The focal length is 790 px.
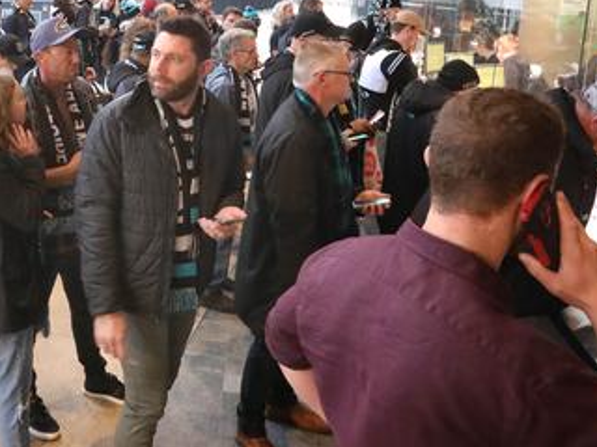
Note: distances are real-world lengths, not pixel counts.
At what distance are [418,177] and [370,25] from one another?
19.3 ft

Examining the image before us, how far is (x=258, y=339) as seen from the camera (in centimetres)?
366

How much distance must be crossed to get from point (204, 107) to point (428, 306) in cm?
195

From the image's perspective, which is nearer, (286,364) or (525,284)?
(286,364)

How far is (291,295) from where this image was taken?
1673 mm

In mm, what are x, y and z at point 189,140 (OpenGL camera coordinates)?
(-427, 325, -3062)

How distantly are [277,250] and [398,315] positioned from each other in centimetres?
200

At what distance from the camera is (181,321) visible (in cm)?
312

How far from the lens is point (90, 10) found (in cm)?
1202

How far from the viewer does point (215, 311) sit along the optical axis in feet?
18.8

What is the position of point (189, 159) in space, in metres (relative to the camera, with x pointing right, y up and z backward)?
(-0.43, 0.25, -3.07)

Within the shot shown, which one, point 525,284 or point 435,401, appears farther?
point 525,284

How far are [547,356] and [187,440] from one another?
3.03 meters

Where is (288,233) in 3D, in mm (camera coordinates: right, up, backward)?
(-47, -41, -3313)

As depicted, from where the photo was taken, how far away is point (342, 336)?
1495 mm

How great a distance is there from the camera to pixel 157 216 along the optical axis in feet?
9.33

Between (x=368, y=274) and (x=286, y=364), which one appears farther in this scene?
(x=286, y=364)

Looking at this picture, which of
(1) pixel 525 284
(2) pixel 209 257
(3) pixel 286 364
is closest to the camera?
(3) pixel 286 364

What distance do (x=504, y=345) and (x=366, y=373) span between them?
263 millimetres

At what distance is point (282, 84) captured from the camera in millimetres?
5326

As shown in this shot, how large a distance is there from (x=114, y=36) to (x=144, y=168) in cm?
834

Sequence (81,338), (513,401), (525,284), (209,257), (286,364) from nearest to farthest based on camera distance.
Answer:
(513,401), (286,364), (525,284), (209,257), (81,338)

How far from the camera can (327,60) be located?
346 cm
